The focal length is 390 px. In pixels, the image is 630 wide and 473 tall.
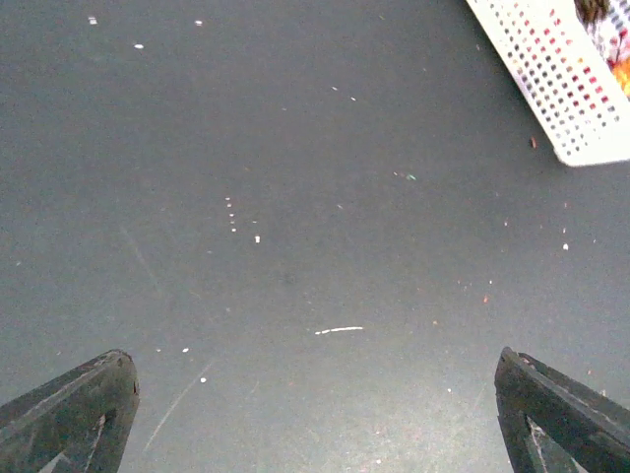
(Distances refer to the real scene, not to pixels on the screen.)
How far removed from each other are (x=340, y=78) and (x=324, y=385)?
28.4cm

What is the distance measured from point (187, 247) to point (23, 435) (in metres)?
0.249

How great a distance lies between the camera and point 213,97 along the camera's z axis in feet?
1.100

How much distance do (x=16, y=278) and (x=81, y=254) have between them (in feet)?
0.140

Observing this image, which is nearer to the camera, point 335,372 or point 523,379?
point 523,379

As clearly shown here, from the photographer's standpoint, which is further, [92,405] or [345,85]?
[345,85]

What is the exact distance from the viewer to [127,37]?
1.065ft

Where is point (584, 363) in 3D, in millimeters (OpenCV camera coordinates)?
(275, 127, 391)

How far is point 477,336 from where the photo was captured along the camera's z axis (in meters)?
0.361

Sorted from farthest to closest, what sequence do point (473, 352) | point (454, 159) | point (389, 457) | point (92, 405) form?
point (454, 159) → point (473, 352) → point (389, 457) → point (92, 405)

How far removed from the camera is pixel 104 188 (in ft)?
0.965

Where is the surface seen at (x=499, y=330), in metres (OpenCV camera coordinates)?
(0.177, 0.088, 0.370)

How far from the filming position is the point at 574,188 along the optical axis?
43.9cm

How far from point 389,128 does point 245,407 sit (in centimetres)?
28.2

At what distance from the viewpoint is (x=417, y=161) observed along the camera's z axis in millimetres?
383

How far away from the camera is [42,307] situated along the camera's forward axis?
0.266 meters

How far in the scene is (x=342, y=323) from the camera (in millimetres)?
325

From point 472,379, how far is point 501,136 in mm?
259

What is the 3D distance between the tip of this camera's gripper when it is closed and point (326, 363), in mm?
229

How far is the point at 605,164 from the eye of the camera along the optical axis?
0.463 m

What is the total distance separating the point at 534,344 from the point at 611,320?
11.2cm

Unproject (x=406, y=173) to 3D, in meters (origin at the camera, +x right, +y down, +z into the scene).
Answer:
(0.087, -0.064, 0.375)

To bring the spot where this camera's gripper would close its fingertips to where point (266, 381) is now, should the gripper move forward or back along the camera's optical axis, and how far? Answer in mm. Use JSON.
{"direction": "forward", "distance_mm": 203}

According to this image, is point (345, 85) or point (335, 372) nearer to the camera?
point (335, 372)

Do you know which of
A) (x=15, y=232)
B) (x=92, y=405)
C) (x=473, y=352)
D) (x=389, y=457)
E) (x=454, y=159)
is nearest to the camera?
(x=92, y=405)

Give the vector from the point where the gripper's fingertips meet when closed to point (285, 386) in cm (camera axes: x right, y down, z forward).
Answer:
(-2.4, 8.2, 20.6)

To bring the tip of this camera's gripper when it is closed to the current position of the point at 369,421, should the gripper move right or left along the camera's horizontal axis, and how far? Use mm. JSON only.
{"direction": "right", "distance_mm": 43}
